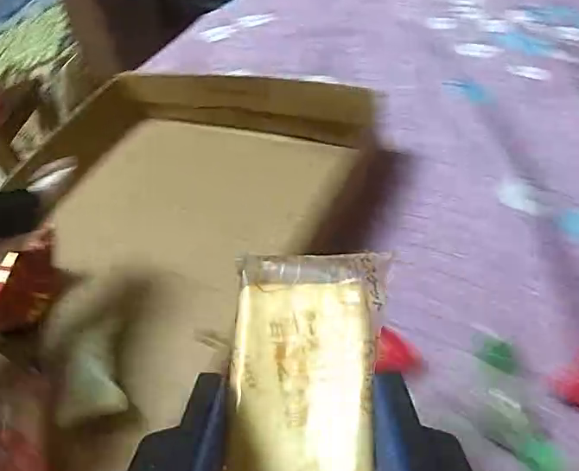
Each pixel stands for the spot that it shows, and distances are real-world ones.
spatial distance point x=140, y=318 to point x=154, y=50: 131cm
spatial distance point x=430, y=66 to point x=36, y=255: 27cm
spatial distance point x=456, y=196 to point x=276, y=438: 18cm
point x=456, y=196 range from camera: 25cm
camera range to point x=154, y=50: 140cm
